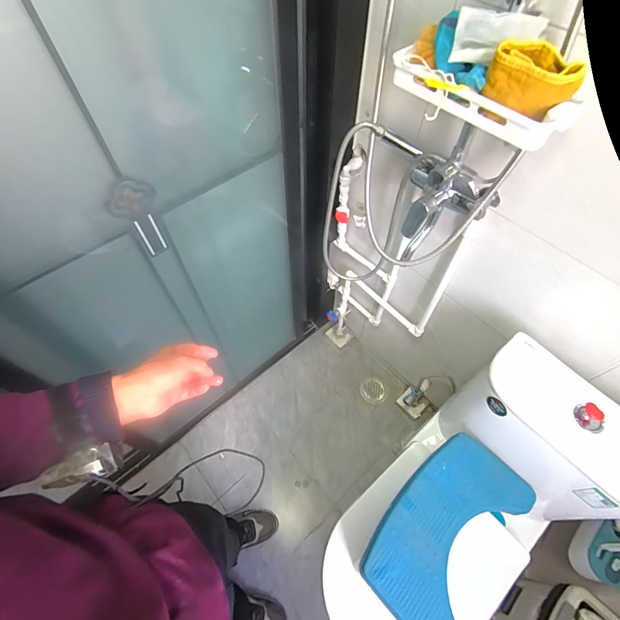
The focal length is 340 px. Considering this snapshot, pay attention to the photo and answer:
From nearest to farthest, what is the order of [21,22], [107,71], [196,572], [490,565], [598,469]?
1. [196,572]
2. [598,469]
3. [490,565]
4. [107,71]
5. [21,22]

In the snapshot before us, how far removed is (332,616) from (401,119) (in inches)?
45.77

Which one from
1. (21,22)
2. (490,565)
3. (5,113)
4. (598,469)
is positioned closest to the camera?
(598,469)

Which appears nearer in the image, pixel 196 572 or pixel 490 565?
pixel 196 572

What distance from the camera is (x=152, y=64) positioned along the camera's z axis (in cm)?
106.9

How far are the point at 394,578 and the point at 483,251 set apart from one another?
0.72m

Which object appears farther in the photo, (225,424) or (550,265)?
(225,424)

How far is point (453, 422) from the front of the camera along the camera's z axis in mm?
999

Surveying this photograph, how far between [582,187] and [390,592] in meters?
0.84

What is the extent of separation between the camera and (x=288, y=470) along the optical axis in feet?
4.39

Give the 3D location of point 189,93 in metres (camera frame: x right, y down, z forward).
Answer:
(-0.393, -0.708, 1.123)

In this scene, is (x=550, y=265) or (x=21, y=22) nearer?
(x=550, y=265)

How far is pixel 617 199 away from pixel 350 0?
654 mm

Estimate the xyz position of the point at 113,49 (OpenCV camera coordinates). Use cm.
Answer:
(-61.9, -81.8, 107.9)

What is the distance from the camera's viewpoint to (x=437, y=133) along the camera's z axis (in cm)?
72.6

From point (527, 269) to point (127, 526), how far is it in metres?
0.86

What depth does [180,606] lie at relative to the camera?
1.199 feet

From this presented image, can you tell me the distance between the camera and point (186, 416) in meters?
1.31

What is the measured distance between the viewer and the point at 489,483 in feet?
2.59

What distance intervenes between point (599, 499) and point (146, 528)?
804 mm

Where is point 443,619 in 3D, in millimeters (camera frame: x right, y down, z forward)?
(253, 587, 652)

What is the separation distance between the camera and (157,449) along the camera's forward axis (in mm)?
1365

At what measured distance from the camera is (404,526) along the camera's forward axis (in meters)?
0.74
